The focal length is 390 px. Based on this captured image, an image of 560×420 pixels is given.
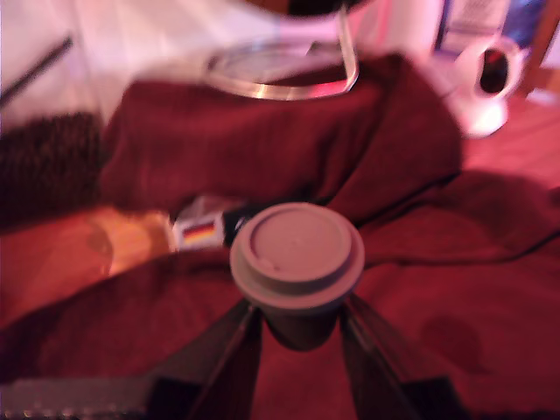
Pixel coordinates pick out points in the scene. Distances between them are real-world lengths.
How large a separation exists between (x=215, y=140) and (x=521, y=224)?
0.894ft

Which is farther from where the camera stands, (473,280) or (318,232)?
(473,280)

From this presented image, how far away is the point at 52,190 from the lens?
39.0cm

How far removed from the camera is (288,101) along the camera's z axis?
32.2 cm

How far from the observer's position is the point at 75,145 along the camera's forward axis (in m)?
0.383

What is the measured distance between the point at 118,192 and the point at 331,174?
173mm

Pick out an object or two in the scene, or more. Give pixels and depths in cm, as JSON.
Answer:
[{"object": "cloth-covered table", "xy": [489, 297], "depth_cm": 31.2}, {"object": "coffee capsule", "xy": [296, 256], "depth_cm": 9.7}]

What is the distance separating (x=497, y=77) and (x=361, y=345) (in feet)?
1.748

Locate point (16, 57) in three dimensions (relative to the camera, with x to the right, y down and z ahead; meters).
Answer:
(-0.259, -0.152, 0.384)

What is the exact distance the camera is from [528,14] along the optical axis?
53.7cm

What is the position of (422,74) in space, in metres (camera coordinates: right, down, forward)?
(0.118, -0.118, 0.337)

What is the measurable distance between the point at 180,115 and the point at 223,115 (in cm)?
3.2

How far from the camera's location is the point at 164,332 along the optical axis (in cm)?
28.8

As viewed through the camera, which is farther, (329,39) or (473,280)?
(329,39)

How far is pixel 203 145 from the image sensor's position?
0.930 ft

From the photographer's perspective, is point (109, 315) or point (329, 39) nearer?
point (109, 315)

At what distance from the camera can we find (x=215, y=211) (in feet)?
1.050

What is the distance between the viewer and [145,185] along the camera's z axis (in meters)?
0.294
